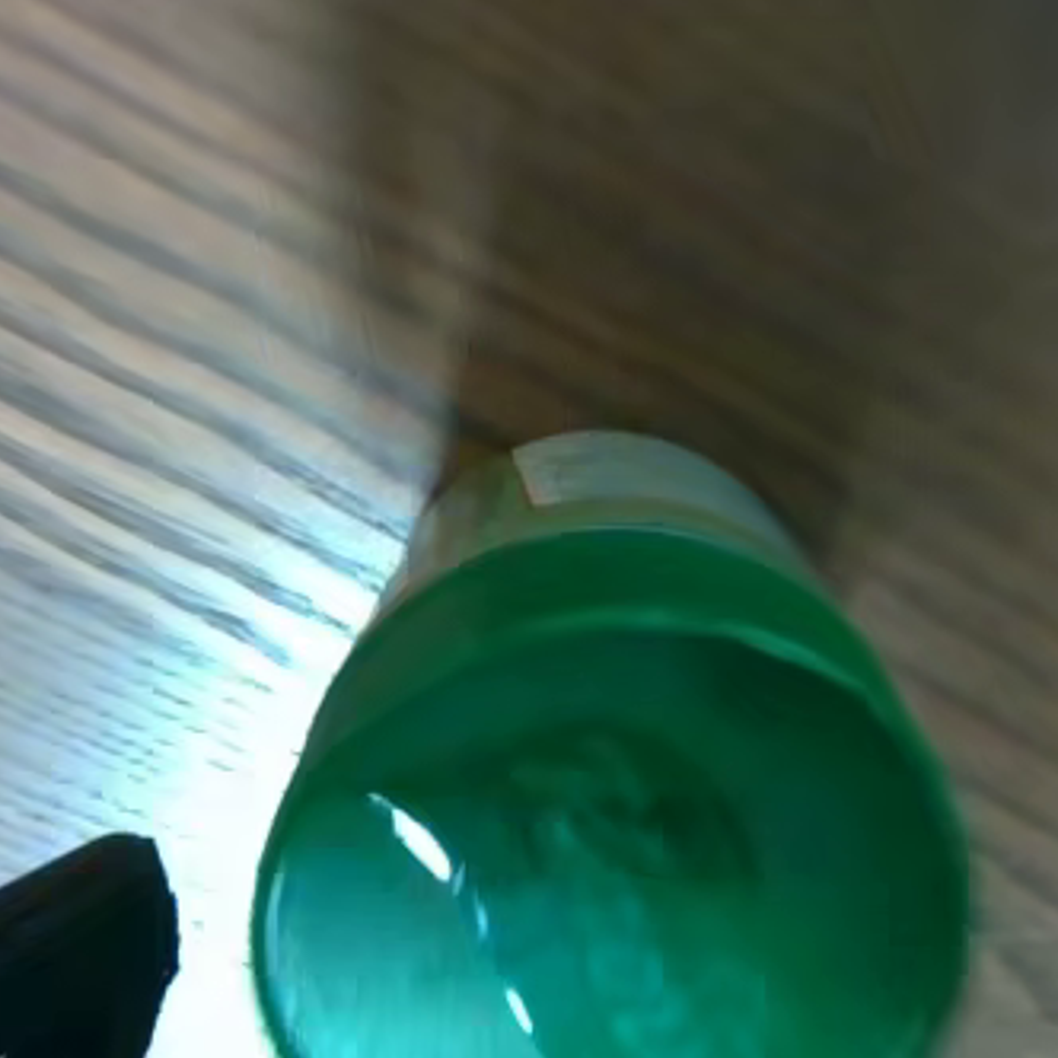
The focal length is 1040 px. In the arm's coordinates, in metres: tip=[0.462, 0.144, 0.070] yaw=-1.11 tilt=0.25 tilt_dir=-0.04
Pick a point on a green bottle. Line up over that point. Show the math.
Green bottle: pixel (613, 833)
Spot straight below the gripper: (658, 897)
Error right in the image ≈ -0.005 m
Error up in the image ≈ 0.008 m
Image right, in the arm's axes = (cos(yaw), sin(yaw)) = (cos(-1.11), sin(-1.11)) = (0.445, -0.896)
Image up, in the arm's axes = (-sin(yaw), cos(yaw)) = (0.896, 0.445)
Move = error right * image right + error up * image up = -0.005 * (0.445, -0.896) + 0.008 * (0.896, 0.445) = (0.005, 0.008) m
New position = tip + move = (0.462, 0.144) + (0.005, 0.008) = (0.467, 0.152) m
Distance to move = sqrt(0.005^2 + 0.008^2) = 0.009 m
Lined up already (within 0.02 m)? 0.009 < 0.02, so yes
